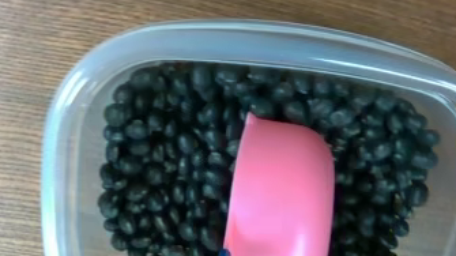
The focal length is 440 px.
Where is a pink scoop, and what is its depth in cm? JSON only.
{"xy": [281, 214], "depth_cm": 16.1}
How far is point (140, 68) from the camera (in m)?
0.166
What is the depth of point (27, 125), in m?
0.210
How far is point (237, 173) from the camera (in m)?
0.162
